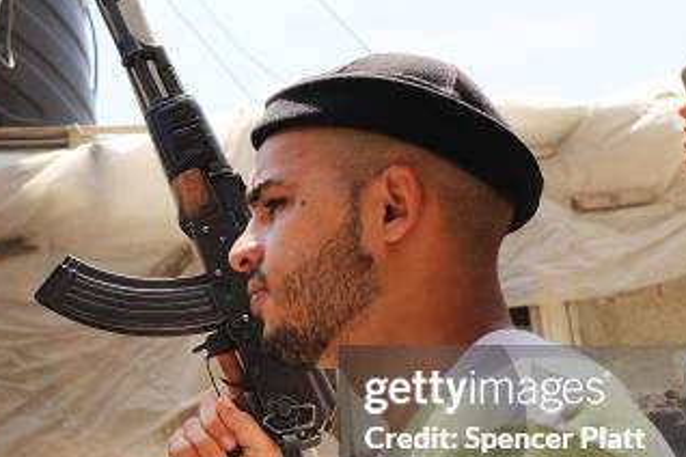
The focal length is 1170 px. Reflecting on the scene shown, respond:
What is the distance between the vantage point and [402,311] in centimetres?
174

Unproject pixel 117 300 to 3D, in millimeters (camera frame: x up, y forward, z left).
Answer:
(-231, 3703, 721)

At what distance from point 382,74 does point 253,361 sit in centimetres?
123

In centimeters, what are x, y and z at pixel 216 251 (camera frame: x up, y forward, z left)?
(-6, 333, 36)

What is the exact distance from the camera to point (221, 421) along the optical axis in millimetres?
2388

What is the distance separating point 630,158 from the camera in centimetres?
737

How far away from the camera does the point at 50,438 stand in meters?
6.67

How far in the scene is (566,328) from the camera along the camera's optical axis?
7.24m

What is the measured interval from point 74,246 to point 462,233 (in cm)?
547

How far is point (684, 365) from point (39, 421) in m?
4.51

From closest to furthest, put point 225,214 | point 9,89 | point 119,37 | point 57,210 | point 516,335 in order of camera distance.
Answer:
point 516,335
point 225,214
point 119,37
point 57,210
point 9,89

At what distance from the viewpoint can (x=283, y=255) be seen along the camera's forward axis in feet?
6.06

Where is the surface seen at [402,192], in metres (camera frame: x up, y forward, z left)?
(0.05, 1.79, -0.09)

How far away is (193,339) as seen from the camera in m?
6.74

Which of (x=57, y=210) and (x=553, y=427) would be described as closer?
(x=553, y=427)

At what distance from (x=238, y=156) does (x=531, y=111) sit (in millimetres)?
1848

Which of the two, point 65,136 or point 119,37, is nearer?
point 119,37

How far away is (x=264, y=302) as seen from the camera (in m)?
1.87

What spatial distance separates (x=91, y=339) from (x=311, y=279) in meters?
5.25

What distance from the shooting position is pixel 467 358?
1.59 meters

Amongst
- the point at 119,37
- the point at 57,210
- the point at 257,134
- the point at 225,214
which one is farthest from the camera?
the point at 57,210

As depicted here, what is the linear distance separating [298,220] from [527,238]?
5.51 meters

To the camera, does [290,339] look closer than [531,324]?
Yes
